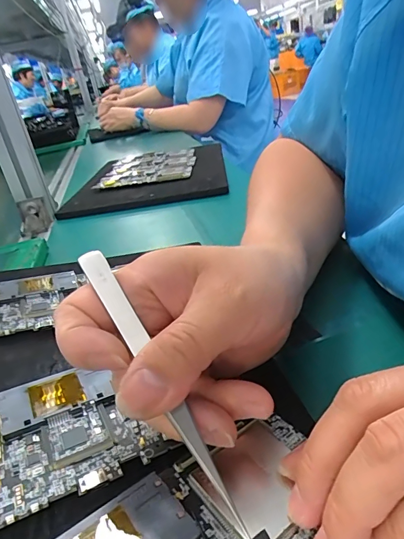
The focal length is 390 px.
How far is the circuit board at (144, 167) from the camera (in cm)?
70.5
